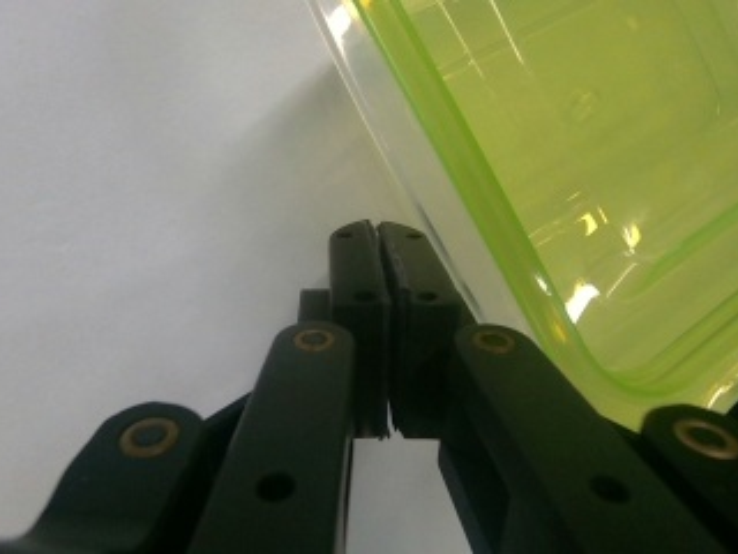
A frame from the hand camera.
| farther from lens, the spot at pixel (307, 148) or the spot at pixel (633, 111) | The spot at pixel (633, 111). |
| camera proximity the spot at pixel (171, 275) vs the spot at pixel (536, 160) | The spot at pixel (171, 275). |
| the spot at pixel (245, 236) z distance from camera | 4.5 in. |
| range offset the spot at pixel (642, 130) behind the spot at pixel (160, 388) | 1.8 in. |
